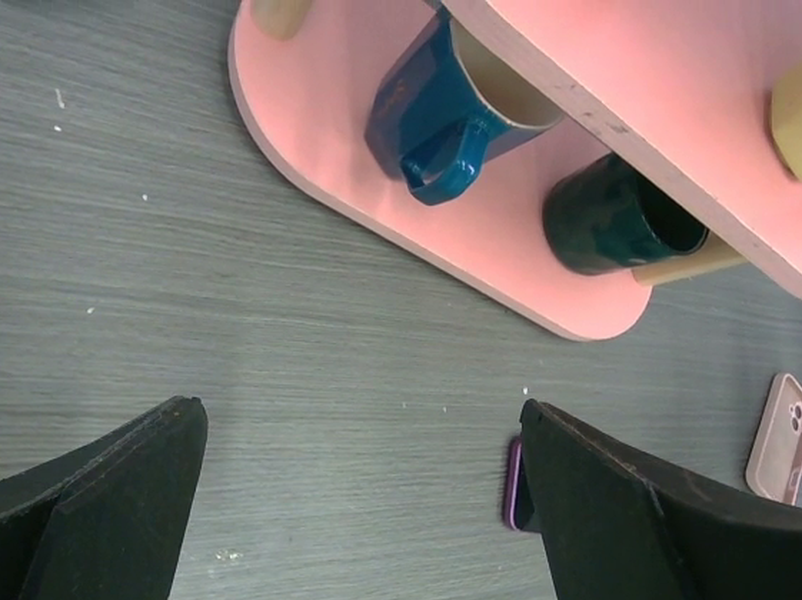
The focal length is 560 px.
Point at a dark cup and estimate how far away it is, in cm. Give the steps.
Pixel: (609, 220)
Edges: (558, 183), (655, 262)
Size in pixels = √((655 - 558)² + (262 - 183)²) = 125 px
True size ≈ 9.2 cm
Distance = focal length · true size / size in pixels = 560 · 9.2 / 125 = 41.2 cm
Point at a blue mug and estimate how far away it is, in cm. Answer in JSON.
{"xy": [453, 107], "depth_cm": 27.8}
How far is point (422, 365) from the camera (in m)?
0.396
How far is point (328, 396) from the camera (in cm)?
35.9
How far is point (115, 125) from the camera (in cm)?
31.6
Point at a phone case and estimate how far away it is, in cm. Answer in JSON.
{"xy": [778, 457], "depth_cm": 60.5}
